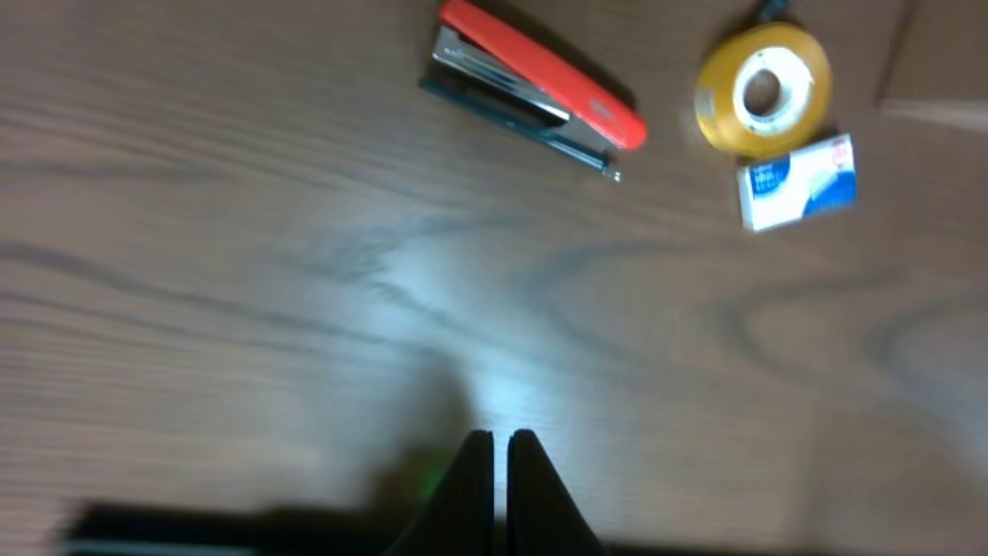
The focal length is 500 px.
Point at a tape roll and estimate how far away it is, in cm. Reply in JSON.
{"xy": [777, 48], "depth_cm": 21.6}
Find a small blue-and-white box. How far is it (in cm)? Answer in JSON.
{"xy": [797, 186], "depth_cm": 23.9}
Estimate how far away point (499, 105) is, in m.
0.218
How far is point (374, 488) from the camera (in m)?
0.292
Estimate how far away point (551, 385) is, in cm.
27.8
